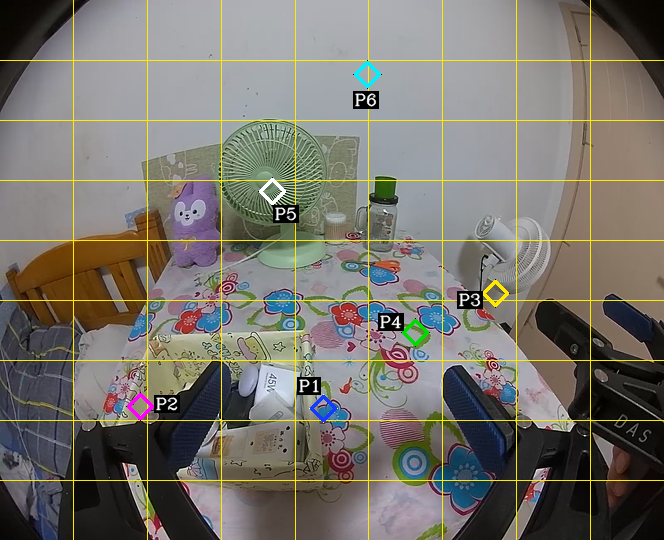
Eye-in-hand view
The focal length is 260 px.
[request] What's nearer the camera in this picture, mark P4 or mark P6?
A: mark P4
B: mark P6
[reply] A
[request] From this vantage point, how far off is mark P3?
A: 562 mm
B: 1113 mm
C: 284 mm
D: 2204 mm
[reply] B
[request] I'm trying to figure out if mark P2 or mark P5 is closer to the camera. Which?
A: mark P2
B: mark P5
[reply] A
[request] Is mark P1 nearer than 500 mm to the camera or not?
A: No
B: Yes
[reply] B
